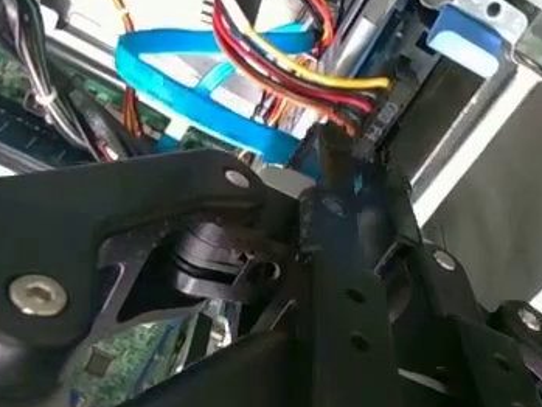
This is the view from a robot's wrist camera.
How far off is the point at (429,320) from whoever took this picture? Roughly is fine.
10 centimetres

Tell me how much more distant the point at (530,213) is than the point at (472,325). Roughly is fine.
13 centimetres

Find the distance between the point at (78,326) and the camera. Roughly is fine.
7 centimetres

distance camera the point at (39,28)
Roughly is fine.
23 centimetres

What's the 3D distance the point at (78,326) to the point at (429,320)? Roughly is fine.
6 centimetres

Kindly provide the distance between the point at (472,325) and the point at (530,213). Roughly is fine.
15 centimetres

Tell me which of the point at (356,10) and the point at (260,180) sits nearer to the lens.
the point at (260,180)

